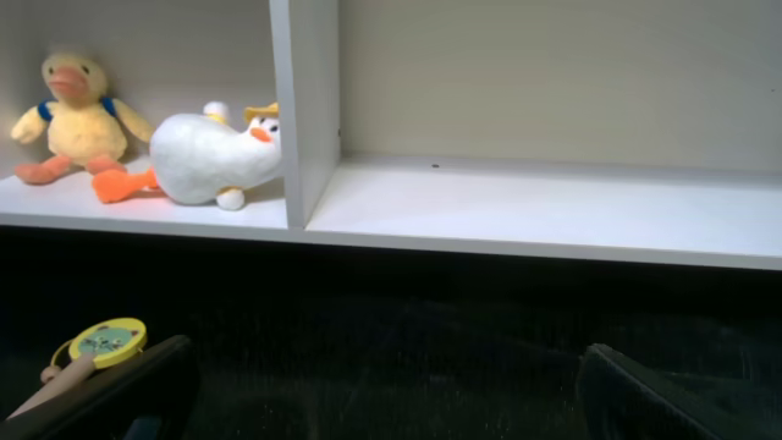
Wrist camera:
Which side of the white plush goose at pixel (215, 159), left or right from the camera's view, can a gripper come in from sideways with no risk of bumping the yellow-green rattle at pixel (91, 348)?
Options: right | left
right
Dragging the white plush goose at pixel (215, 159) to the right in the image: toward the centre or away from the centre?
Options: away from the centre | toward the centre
toward the centre
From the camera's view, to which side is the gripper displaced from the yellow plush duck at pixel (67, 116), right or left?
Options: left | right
right
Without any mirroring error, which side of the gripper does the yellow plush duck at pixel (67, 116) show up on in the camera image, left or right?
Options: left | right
left
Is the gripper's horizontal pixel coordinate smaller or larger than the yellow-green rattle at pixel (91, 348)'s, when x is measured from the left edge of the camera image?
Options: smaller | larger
larger
